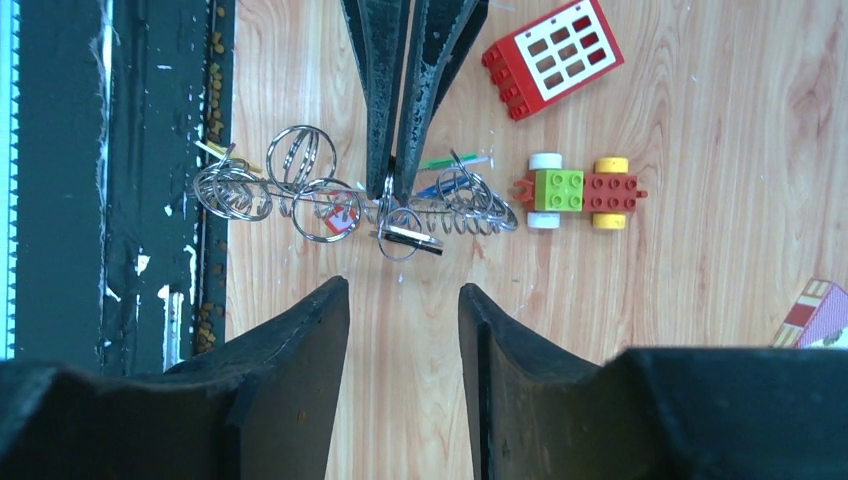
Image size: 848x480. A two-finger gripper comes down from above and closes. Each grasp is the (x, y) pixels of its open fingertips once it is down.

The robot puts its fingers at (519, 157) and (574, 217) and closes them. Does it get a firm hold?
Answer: Yes

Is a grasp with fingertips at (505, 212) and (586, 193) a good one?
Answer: Yes

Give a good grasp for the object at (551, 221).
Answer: [[523, 157], [569, 224]]

